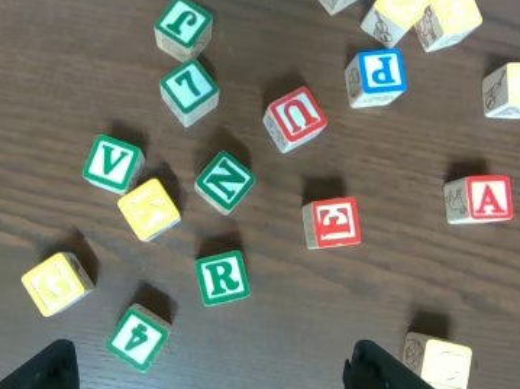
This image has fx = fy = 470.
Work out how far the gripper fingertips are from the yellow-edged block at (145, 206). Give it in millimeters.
212 millimeters.
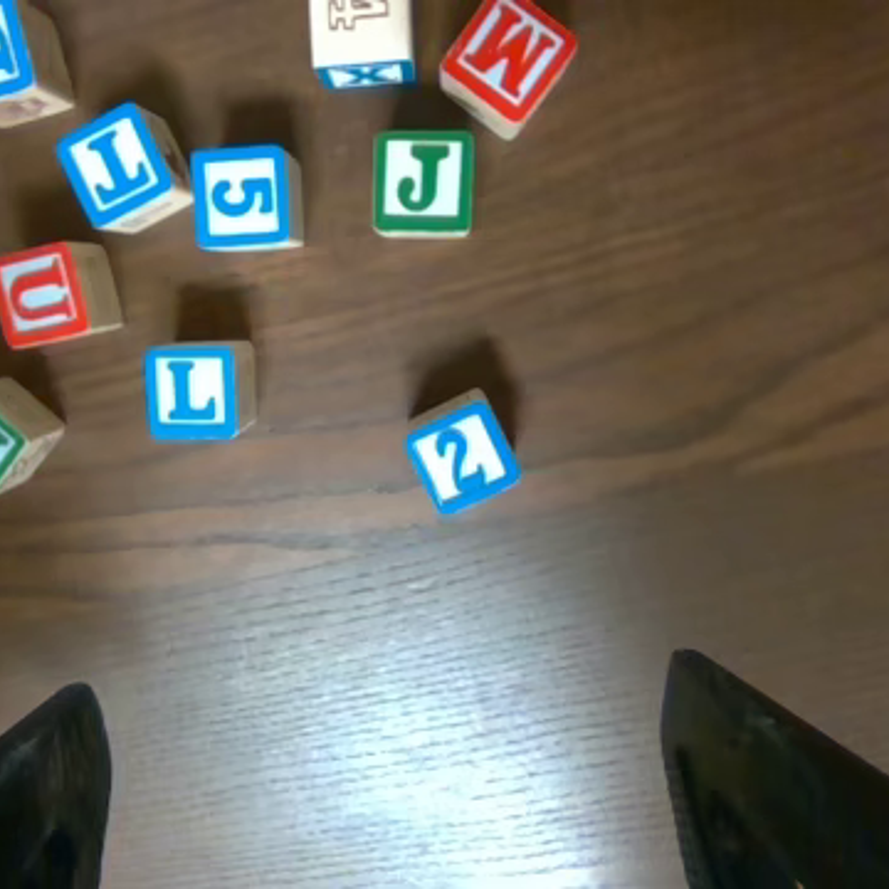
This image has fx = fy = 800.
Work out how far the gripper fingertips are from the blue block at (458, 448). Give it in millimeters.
170 millimeters.
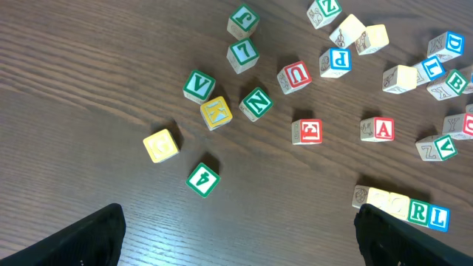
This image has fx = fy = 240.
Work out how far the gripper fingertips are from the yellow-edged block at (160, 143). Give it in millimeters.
201 millimeters.
